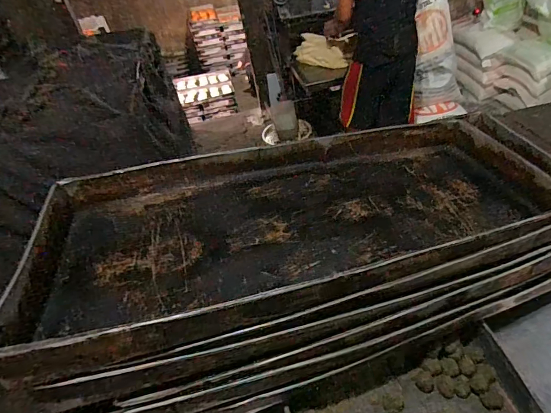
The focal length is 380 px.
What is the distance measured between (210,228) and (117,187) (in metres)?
0.19

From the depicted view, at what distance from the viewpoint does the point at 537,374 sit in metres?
0.59

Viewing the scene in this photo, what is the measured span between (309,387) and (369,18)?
1.82 metres

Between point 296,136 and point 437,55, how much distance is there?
940mm

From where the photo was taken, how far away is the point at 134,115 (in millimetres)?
1789

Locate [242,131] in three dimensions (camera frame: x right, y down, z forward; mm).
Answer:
(-231, -568, 2929)

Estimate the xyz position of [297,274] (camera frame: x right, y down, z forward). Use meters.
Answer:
(0.034, 0.096, 0.544)

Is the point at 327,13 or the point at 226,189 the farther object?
the point at 327,13

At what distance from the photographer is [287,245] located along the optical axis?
593 mm

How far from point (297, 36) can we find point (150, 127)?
969 mm

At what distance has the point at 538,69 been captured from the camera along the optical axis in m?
2.24

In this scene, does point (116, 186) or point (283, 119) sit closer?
point (116, 186)

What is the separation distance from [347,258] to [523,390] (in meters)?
0.36

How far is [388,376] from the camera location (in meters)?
0.65

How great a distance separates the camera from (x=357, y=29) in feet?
6.32

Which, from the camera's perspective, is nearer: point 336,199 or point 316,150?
point 336,199

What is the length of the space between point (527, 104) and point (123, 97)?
241.0 cm

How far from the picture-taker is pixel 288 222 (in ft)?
2.08

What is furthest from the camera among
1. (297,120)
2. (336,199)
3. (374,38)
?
(297,120)

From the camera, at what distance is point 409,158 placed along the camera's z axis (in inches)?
30.99

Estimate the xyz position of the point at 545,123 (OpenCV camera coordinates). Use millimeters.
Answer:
(919, -282, 1150)

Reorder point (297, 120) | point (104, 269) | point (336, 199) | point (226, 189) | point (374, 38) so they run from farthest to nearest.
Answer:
point (297, 120), point (374, 38), point (226, 189), point (336, 199), point (104, 269)

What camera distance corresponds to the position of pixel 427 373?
0.64 m
